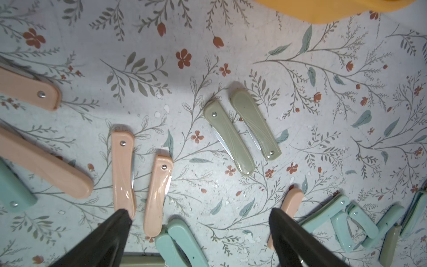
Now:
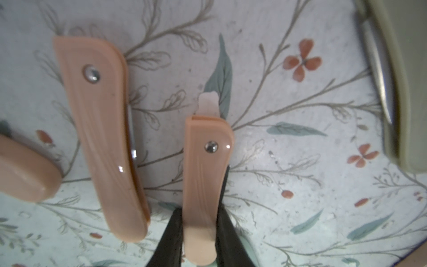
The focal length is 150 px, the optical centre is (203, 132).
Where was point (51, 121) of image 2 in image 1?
[97, 159]
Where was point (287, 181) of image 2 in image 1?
[202, 183]
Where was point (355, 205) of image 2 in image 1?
[236, 195]
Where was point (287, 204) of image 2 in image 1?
[205, 196]
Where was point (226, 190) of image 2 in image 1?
[174, 190]
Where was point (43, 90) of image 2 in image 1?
[97, 147]
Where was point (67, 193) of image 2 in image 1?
[92, 196]
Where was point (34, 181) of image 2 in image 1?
[82, 187]
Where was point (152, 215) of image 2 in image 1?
[137, 207]
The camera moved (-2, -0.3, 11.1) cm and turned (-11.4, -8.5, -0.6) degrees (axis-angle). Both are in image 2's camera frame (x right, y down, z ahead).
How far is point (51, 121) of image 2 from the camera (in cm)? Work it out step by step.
Same point in image 1: (97, 159)
Lens distortion: small
Corrected for the turn = (97, 159) rotated by (11.4, 8.5, 0.6) degrees = (129, 127)
Parallax in x = 129 − 51 = 78 px
Pixels from centre = 129 − 203 = -74 px
Depth = (focal length × move right − pixels from centre × move ahead) / parallax = (150 × (-2) − (-74) × 11.1) / 78 = (-300 − (-821.4)) / 78 = 521.4 / 78 = 6.7 cm
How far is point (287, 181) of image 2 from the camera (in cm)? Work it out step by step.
Same point in image 1: (202, 183)
Lens distortion: small
Corrected for the turn = (202, 183) rotated by (11.4, 8.5, 0.6) degrees = (224, 152)
Parallax in x = 224 − 287 = -63 px
Pixels from centre = 224 − 203 = 21 px
Depth = (focal length × move right − pixels from centre × move ahead) / parallax = (150 × (-2) − 21 × 11.1) / (-63) = (-300 − 233.1) / (-63) = -533.1 / (-63) = 8.5 cm
